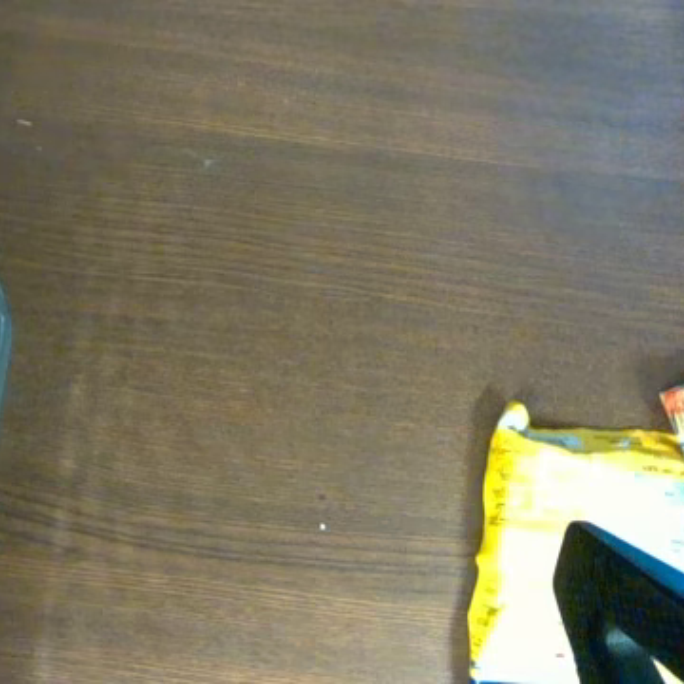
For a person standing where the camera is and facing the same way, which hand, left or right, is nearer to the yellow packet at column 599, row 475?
right
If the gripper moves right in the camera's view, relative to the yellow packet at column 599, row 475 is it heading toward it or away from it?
toward it
